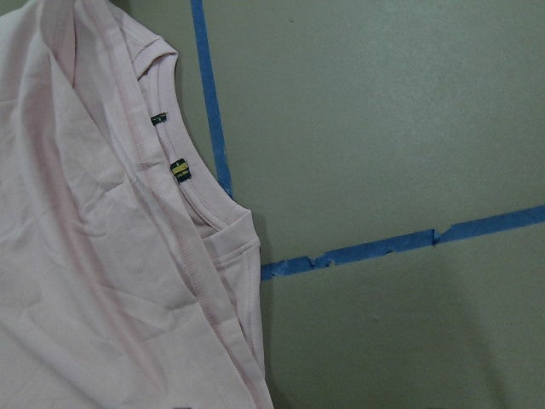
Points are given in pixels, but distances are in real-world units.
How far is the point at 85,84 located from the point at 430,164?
0.281 meters

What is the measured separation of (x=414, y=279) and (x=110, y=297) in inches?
8.01

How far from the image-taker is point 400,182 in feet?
0.834

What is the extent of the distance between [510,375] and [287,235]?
5.83 inches

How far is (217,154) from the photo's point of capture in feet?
0.949

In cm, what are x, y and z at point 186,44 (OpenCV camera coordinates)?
(-7.1, -12.9, 32.1)

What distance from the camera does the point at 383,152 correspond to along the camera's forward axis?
0.262 m

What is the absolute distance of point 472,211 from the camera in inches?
9.45

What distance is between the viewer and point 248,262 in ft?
0.848

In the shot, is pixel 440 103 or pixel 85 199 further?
pixel 85 199

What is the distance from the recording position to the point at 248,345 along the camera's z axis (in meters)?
0.246

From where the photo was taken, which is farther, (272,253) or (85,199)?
(85,199)

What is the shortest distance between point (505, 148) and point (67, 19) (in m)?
0.374

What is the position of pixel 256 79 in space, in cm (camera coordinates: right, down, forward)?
(-1.3, -9.4, 29.9)

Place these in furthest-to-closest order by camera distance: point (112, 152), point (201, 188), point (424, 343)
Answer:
point (112, 152)
point (201, 188)
point (424, 343)

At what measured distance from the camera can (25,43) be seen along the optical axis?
1.186ft

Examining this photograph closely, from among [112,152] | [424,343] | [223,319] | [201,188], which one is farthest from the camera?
[112,152]

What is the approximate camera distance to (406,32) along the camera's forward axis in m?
0.281

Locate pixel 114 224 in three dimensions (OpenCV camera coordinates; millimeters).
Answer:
(-117, 16, 289)

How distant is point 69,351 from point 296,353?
0.510 feet

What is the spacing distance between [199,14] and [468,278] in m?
0.283

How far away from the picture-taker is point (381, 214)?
252 millimetres

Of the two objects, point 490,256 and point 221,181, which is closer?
point 490,256
